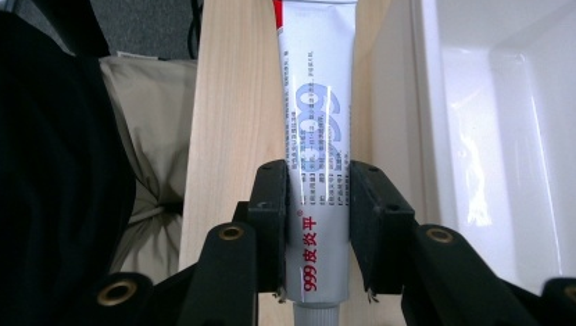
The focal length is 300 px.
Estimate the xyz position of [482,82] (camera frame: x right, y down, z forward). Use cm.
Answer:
(18.7, -7.7, 28.8)

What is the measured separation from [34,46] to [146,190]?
0.605ft

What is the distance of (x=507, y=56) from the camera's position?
0.294 m

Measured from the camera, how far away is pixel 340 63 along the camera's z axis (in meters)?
0.093

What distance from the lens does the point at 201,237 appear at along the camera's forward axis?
24.4cm

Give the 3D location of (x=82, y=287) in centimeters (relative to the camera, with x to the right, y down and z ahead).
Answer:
(-19.2, 11.7, 28.0)

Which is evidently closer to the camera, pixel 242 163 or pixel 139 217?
pixel 242 163

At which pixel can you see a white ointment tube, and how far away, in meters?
[315,135], 0.090 meters

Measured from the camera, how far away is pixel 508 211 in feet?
0.853

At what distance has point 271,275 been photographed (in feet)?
0.240

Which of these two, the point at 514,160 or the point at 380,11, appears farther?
the point at 380,11

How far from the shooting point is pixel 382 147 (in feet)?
0.789

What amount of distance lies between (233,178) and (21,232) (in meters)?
0.179

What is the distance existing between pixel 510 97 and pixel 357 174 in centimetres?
28.3

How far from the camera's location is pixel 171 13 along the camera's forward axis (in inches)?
41.48

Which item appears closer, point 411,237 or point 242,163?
point 411,237

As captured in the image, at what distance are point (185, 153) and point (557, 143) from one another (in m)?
0.372

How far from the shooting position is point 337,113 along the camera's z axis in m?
0.091
